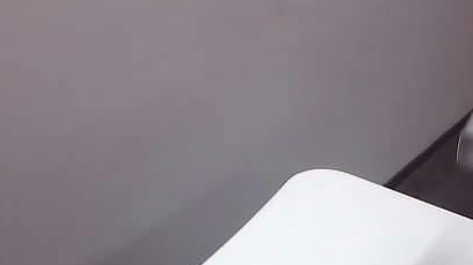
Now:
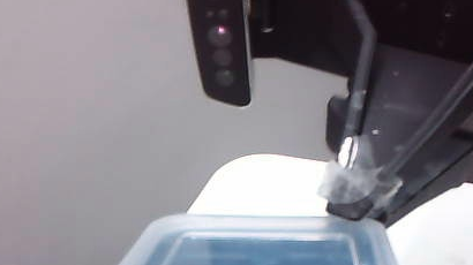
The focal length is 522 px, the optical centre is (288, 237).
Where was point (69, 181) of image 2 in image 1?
[141, 154]
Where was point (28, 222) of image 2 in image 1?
[96, 183]
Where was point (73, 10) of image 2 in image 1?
out of view
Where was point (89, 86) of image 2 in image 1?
[180, 71]
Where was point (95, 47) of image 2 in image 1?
[194, 37]
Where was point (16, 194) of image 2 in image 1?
[94, 154]
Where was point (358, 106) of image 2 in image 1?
moved
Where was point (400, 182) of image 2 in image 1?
moved
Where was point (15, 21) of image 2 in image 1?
out of view
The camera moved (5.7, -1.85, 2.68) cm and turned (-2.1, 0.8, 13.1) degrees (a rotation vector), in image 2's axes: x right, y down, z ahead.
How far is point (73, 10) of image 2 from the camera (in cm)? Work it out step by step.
In image 1: out of view, so can't triangulate
Depth: about 72.6 cm
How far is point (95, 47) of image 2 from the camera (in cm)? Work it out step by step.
In image 1: (194, 37)
Lens distortion: small
With the camera's turn undone = (194, 37) rotated by (2.1, -0.8, -13.1) degrees = (139, 42)
Shift in x = 139 - 95 = 44 px
Pixels from centre = 139 - 288 = -149 px
Depth = (focal length * move right - pixels from centre * move ahead) / shift = (522 * 5.7 - (-149) * 2.68) / 44 = (2975.4 - (-399.32)) / 44 = 3374.72 / 44 = 76.7 cm
